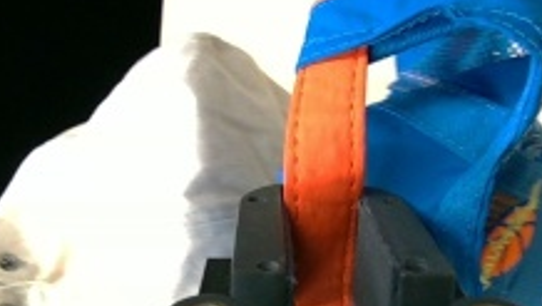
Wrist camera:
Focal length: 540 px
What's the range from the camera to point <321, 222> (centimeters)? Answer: Point <321, 222> sits about 10.6 centimeters away.
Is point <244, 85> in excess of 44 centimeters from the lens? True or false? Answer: False
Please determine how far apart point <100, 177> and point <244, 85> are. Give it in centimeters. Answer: Roughly 7.2 centimeters.
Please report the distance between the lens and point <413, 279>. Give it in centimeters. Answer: 7.3 centimeters or so.
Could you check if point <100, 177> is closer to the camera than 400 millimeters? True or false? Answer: True
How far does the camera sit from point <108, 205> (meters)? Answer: Depth: 0.212 meters.
